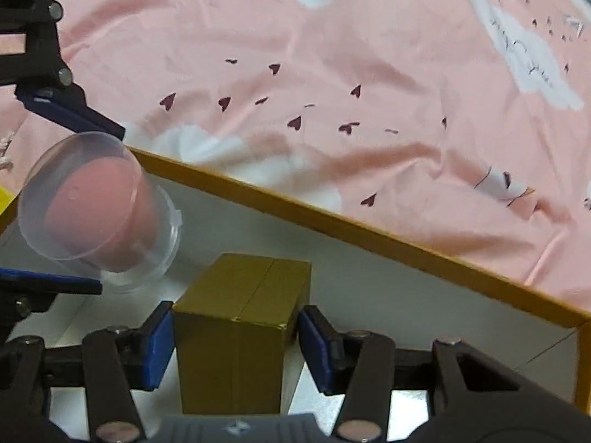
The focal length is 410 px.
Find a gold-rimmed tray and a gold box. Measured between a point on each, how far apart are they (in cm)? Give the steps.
Gold-rimmed tray: pixel (356, 226), depth ≈ 18.8 cm
Gold box: pixel (241, 324), depth ≈ 11.8 cm
Gap across the image ≈ 6.0 cm
Depth gap = 18.8 − 11.8 = 7.0 cm
Total distance = √(gap across the image² + depth gap²) = √(6.0² + 7.0²) = 9.2 cm
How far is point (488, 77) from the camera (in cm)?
39.3
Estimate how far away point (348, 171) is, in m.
0.289
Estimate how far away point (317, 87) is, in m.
0.375
